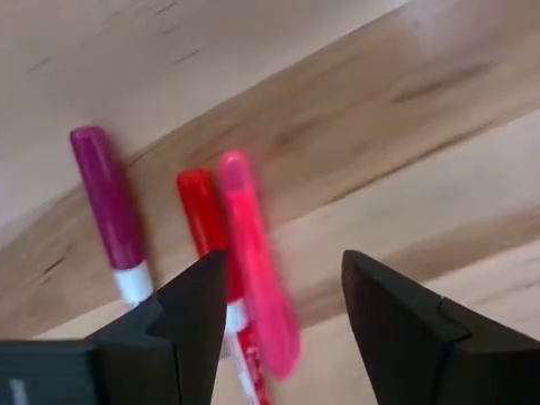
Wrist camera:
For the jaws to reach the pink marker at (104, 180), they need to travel 5.9 centimetres to the left, 2.4 centimetres up and 1.4 centimetres forward.
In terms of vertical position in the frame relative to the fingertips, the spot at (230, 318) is further down.
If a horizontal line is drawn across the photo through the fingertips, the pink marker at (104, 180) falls above it.
